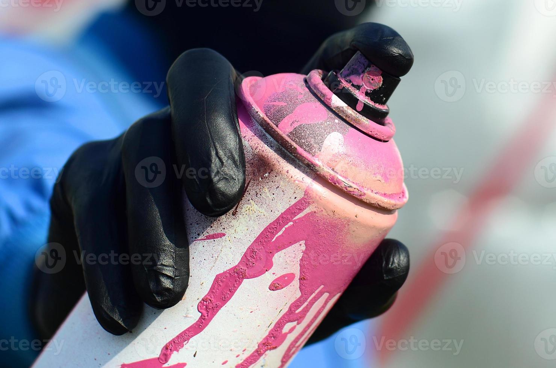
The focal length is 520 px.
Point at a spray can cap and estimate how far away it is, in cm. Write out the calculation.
Location: (363, 87)
Edge pixels: (332, 70), (389, 109)
Size in pixels = sqrt((389 - 332)**2 + (109 - 70)**2) = 69 px
True size ~ 2.2 cm
Depth = focal length * true size / size in pixels = 520 * 2.2 / 69 = 16.6 cm
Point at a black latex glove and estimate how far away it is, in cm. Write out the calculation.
Location: (156, 212)
Edge pixels: (37, 276), (412, 59)
Size in pixels = sqrt((412 - 37)**2 + (276 - 59)**2) = 433 px
True size ~ 14.1 cm
Depth = focal length * true size / size in pixels = 520 * 14.1 / 433 = 16.9 cm
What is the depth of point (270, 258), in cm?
15.6
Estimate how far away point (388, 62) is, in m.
0.160
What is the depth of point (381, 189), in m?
0.159
